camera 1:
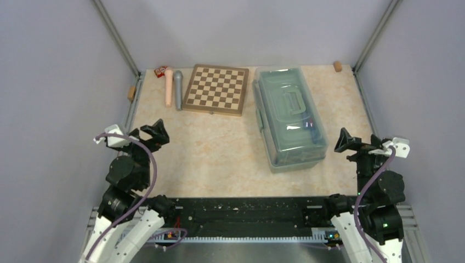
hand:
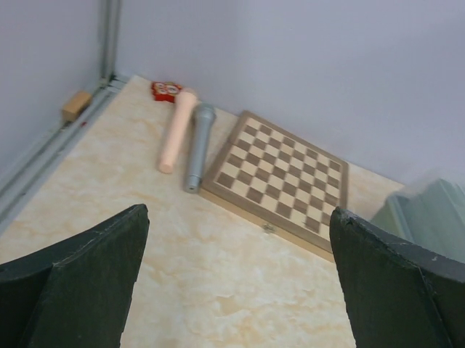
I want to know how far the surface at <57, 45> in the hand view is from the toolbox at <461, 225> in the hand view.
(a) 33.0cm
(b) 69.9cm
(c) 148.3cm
b
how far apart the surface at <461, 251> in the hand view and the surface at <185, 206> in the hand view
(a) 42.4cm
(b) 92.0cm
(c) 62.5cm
a
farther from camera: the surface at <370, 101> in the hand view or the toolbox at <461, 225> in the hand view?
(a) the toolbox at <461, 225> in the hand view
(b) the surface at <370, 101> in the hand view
b
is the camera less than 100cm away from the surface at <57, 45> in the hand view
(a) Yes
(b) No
a
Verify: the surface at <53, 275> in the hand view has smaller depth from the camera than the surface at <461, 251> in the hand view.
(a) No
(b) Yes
b
